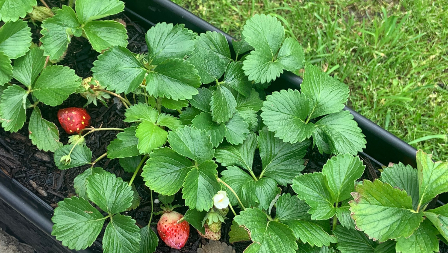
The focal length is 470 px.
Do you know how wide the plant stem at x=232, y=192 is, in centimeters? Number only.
0.2
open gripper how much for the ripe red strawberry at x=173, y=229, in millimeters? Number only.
30
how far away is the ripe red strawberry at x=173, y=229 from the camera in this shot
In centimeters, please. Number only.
46.2
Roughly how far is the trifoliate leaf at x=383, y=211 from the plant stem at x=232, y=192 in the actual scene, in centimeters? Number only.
13.6
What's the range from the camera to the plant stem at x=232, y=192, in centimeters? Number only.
44.4
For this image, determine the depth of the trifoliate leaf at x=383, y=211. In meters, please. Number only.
0.406
